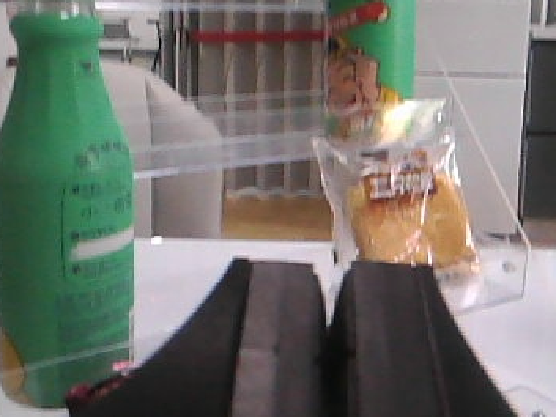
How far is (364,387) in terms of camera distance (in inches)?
3.31

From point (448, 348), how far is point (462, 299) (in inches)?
16.40

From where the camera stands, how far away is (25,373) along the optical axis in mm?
374

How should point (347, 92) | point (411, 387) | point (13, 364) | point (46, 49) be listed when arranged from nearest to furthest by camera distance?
point (411, 387) → point (46, 49) → point (13, 364) → point (347, 92)

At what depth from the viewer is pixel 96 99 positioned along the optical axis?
1.202 ft

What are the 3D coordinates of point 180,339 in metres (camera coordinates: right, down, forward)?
(-0.011, 0.015, 0.093)

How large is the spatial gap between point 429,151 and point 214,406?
0.449 metres

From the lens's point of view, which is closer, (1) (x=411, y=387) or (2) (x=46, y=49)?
(1) (x=411, y=387)

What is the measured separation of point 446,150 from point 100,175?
257 millimetres

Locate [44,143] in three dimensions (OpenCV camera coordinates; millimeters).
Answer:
(-104, -29, 356)

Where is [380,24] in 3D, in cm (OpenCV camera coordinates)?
(6.9, -12.4, 51.0)

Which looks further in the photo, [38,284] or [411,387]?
[38,284]

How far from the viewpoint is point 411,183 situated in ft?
1.620

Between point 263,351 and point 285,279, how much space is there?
0.018 m

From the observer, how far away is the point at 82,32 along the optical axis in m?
0.354

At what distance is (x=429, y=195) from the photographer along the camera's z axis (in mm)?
502

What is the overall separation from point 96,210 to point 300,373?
0.290 meters

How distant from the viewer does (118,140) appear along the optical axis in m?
0.375

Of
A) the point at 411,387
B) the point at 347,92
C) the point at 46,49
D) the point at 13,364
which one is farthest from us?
the point at 347,92

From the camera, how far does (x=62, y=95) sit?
0.357 m

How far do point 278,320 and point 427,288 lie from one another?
0.022m

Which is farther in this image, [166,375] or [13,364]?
[13,364]

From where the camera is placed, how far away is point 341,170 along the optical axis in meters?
0.491
